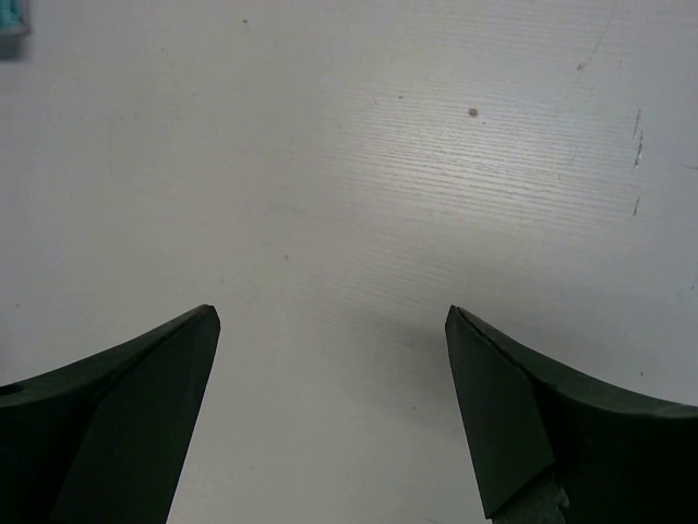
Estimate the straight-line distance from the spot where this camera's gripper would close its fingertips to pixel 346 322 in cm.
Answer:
21.0

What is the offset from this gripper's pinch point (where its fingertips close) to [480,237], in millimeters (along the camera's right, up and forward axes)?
(103, 40, 166)

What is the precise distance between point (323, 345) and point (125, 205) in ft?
0.798

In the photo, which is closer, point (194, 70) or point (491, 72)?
point (491, 72)

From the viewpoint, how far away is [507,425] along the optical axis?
0.095 metres

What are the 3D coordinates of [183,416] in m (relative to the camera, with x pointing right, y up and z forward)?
(-0.047, -0.042, 0.120)

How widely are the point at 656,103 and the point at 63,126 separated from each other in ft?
1.710

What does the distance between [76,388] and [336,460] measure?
334mm

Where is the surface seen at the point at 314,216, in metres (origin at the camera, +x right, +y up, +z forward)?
(-0.029, 0.043, 0.356)

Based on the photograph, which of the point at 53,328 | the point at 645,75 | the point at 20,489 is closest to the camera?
the point at 20,489

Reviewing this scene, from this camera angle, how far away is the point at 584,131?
28.6 centimetres

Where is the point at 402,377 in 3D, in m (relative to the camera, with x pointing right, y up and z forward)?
(0.044, -0.088, 0.346)

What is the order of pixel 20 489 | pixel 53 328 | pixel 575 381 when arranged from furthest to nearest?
1. pixel 53 328
2. pixel 575 381
3. pixel 20 489

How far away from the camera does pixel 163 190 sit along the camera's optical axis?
0.404 meters

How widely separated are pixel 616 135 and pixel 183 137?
34.9 cm

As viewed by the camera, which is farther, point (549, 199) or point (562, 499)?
point (549, 199)

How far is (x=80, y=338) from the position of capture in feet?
1.515

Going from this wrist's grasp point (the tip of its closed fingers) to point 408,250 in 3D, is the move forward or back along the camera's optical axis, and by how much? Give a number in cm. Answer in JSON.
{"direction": "forward", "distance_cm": 18.4}

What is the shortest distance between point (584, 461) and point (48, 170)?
542 millimetres

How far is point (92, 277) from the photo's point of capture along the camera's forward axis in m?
0.446

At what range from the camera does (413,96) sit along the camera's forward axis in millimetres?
320

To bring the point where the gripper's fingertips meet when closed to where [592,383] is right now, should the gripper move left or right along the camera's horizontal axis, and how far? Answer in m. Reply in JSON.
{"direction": "right", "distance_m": 0.054}

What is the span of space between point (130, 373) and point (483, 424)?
3.40 inches

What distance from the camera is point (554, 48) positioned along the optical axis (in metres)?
0.287

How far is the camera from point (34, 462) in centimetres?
6.4

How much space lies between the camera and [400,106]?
32.4cm

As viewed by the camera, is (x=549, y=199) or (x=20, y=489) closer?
(x=20, y=489)
